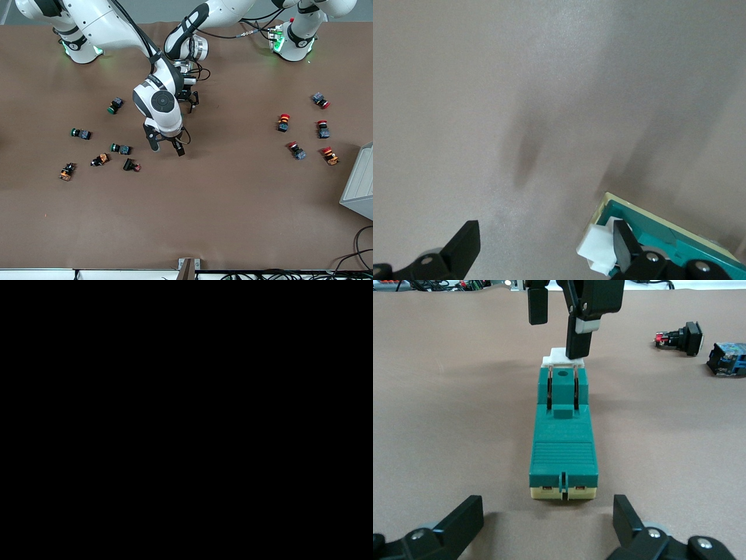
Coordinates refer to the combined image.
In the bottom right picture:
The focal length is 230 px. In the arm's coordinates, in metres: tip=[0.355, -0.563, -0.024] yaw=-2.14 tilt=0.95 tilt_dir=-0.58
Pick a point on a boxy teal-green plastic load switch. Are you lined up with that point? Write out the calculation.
Boxy teal-green plastic load switch: at (562, 449)
Going straight down, the gripper lands at: (547, 508)
Offset right in the image ≈ 0.011 m
Offset up in the image ≈ 0.020 m
Image right, in the arm's axes = (cos(yaw), sin(yaw)) = (cos(-2.14), sin(-2.14)) = (-0.539, -0.842)
Image up, in the arm's axes = (-sin(yaw), cos(yaw)) = (0.842, -0.539)
Move = offset right × image right + offset up × image up = 0.011 × (-0.539, -0.842) + 0.020 × (0.842, -0.539) = (0.011, -0.020) m
Goal = tip + move = (0.355, -0.563) + (0.011, -0.020) = (0.366, -0.583) m
Distance to move = √(0.011² + (-0.020)²) = 0.023 m
Lined up (within 0.02 m)? 0.023 ≥ 0.02, so no
